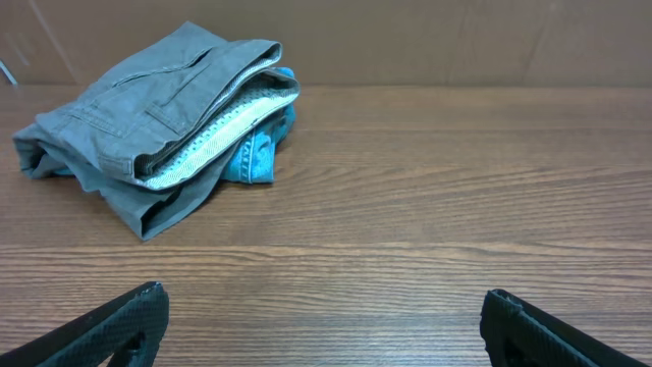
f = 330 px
<question>Is the surface at column 101, row 181 farther from the camera than the surface at column 214, row 329, or is it the other way around?
A: the surface at column 101, row 181
B: the surface at column 214, row 329</question>
<answer>A: the surface at column 101, row 181</answer>
<question>Verify: the surface at column 628, row 320 has smaller depth from the camera than the surface at column 515, row 133.
A: Yes
B: No</question>
<answer>A: Yes</answer>
<question>Is it the surface at column 305, row 283 or the surface at column 44, row 174 that's farther from the camera?
A: the surface at column 305, row 283
B: the surface at column 44, row 174</question>
<answer>B: the surface at column 44, row 174</answer>
<question>From the camera, how far is the surface at column 535, row 326?
A: 34 millimeters
B: 16 millimeters
C: 72 millimeters
D: 7 millimeters</question>
<answer>C: 72 millimeters</answer>
<question>What is the Euclidean distance between the surface at column 44, row 174 and the surface at column 515, row 133?
A: 1365 millimeters
B: 618 millimeters
C: 416 millimeters
D: 918 millimeters</question>
<answer>B: 618 millimeters</answer>
